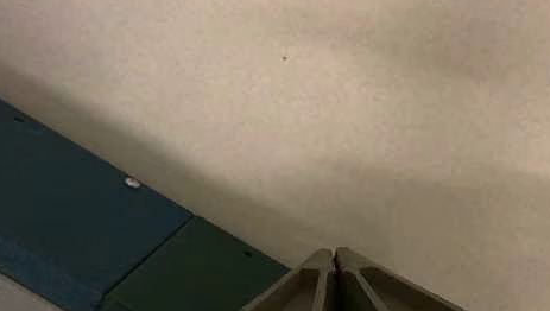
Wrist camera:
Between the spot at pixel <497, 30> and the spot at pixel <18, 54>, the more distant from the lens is the spot at pixel <18, 54>.
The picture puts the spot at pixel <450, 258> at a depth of 19 centimeters.
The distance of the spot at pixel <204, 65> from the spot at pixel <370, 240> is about 9 centimeters.
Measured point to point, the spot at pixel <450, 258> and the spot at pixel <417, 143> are 5 centimeters apart.
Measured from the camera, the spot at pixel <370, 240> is 20 centimeters away.
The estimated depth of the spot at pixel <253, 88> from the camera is 20 centimeters.
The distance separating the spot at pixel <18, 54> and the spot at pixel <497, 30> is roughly 19 centimeters.
